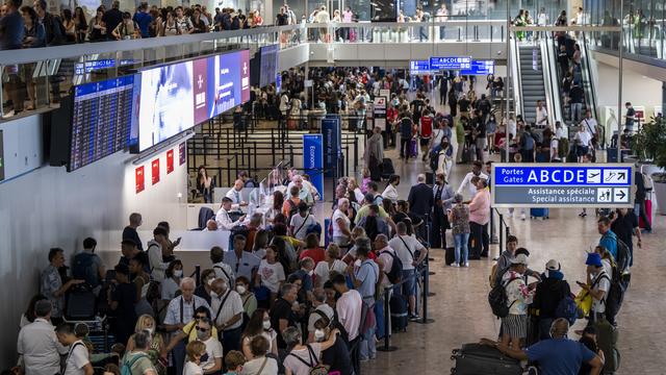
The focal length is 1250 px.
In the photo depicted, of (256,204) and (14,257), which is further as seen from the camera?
(256,204)

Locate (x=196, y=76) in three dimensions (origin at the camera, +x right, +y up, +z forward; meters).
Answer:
(-2.18, 1.77, 20.00)

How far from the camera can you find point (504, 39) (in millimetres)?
43219

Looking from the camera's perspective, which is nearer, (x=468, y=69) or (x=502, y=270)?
(x=502, y=270)

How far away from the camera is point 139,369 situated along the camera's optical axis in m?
10.1

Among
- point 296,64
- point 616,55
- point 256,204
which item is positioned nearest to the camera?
point 256,204

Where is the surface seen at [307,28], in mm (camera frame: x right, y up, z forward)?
(-854, 5317, 42000)

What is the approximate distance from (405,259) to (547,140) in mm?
12262

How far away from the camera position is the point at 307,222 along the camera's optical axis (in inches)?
689

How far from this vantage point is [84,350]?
10.5 metres

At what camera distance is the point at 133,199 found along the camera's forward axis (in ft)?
59.1

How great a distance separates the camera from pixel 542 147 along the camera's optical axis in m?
27.4

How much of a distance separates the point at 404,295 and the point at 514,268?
2.49 metres

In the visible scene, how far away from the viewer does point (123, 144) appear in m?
15.6

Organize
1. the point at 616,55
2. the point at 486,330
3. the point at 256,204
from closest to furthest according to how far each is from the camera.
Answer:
the point at 486,330 < the point at 256,204 < the point at 616,55

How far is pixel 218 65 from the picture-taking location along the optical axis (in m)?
22.0

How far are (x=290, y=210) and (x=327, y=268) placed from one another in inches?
179

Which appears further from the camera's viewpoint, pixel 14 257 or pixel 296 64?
pixel 296 64

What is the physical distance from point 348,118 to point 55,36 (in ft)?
73.8

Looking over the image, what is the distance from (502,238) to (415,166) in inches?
454

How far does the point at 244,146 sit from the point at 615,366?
57.2 feet

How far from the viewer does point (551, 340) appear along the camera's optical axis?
11570 millimetres

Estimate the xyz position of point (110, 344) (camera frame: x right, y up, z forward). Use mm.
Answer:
(-2336, -1647, 13180)
